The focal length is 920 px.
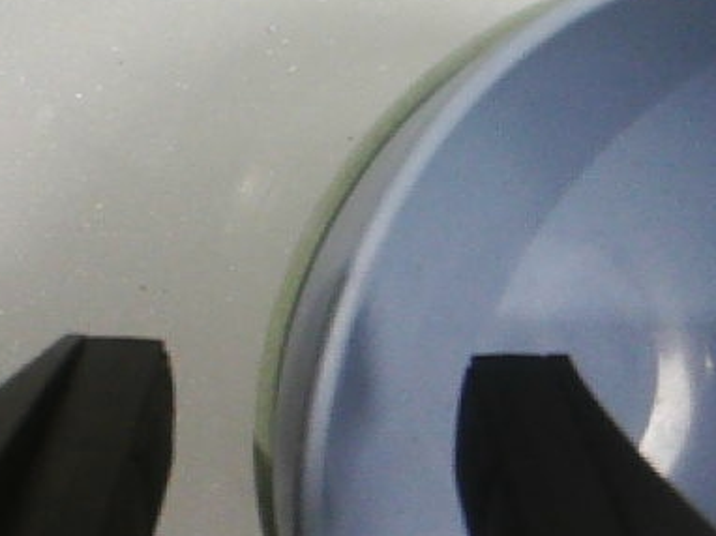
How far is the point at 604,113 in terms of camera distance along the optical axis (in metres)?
0.16

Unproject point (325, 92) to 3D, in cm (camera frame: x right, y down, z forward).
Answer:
(-0.7, -3.5, 18.3)

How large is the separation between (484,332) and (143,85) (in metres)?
0.08

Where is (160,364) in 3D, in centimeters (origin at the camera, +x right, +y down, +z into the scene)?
(-2.4, 1.1, 11.1)

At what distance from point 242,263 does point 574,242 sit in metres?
0.07

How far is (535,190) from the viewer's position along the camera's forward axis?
0.17 meters

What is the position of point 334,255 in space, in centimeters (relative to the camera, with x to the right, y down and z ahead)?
(-0.3, -0.2, 13.0)

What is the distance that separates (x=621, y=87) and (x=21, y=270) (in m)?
0.12

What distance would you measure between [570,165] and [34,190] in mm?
102

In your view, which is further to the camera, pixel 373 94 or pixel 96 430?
pixel 373 94

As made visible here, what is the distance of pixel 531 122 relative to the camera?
161mm

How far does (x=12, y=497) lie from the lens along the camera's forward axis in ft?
0.28

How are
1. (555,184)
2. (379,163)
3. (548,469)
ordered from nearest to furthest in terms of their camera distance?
(548,469) → (379,163) → (555,184)

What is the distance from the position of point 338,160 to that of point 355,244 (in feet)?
0.22

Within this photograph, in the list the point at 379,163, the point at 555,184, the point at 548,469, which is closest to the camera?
the point at 548,469

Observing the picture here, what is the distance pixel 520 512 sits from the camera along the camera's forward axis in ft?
0.29

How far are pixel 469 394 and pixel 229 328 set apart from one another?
0.08m

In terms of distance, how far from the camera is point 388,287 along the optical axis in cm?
16.8

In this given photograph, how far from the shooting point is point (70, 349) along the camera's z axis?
0.356 ft

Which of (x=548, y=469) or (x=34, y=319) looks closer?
(x=548, y=469)

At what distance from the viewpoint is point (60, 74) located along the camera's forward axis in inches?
6.76

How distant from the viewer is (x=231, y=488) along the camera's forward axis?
0.19 metres
